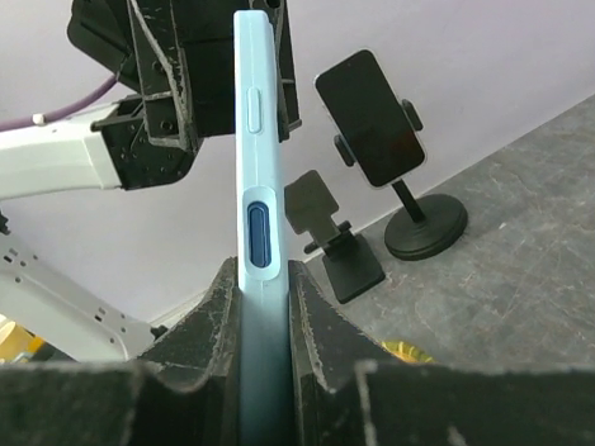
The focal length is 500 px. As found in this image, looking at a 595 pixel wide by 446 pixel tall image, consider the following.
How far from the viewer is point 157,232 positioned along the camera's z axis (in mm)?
824

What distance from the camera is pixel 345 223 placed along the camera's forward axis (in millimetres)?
651

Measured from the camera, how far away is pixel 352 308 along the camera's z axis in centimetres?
63.7

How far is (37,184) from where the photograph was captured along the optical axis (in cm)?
38.2

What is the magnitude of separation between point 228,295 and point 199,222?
726 mm

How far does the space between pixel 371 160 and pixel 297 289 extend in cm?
45.8

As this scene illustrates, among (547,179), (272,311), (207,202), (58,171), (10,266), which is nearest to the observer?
(272,311)

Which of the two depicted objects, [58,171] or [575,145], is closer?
[58,171]

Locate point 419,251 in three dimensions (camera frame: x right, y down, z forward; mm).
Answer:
(152, 35, 628)

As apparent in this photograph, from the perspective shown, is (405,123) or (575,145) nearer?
(405,123)

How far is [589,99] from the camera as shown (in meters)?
0.68

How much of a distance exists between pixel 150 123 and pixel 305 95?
1.634 ft

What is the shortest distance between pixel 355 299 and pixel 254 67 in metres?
0.53

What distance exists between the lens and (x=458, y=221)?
0.62m

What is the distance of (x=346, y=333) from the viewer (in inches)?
3.56

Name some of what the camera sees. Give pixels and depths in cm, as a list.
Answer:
- small black empty phone stand (333, 241): 70.1 cm
- dark phone (371, 119): 53.9 cm
- round-based stand (425, 228): 64.6 cm

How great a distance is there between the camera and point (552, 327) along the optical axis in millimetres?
464

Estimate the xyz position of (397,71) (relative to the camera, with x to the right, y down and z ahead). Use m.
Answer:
(0.147, -0.222, 0.722)
